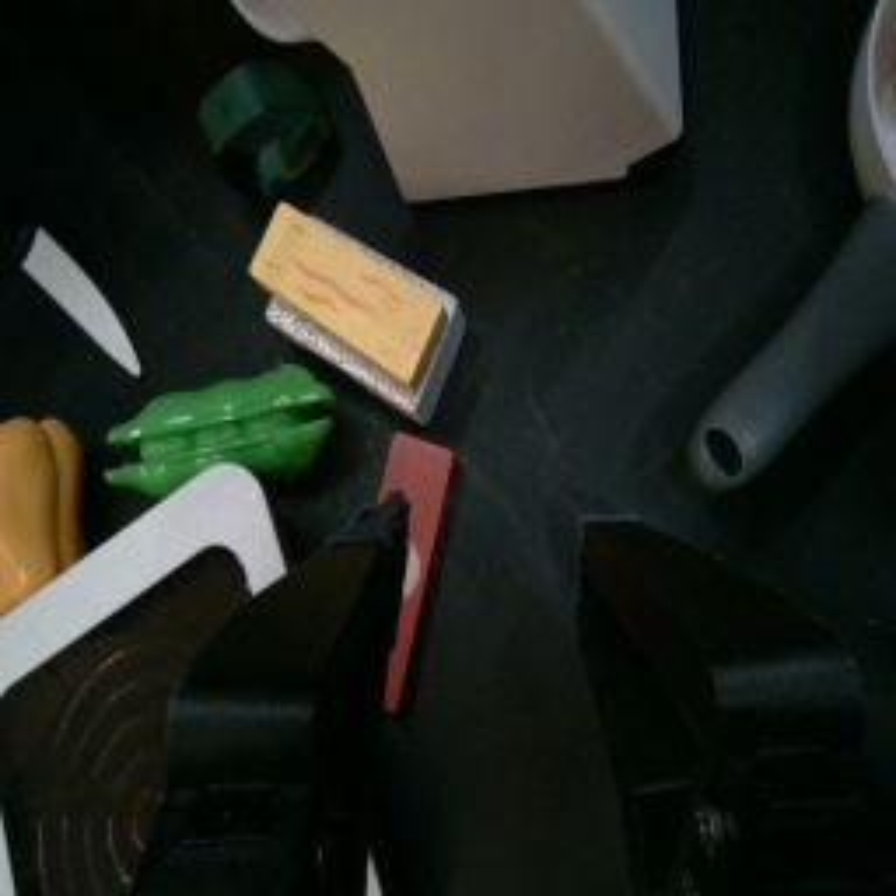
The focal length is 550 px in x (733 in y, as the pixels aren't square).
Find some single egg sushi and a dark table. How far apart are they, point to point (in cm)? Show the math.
Single egg sushi: at (355, 295), depth ≈ 20.0 cm
Dark table: at (631, 351), depth ≈ 20.5 cm
Offset across the image ≈ 10.3 cm
Depth offset = 20.5 − 20.0 = 0.5 cm
Total distance = √(offset across the image² + depth offset²) = √(10.3² + 0.5²) = 10.3 cm
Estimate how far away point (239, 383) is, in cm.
20.8
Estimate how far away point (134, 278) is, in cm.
25.5
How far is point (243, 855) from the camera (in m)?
0.07
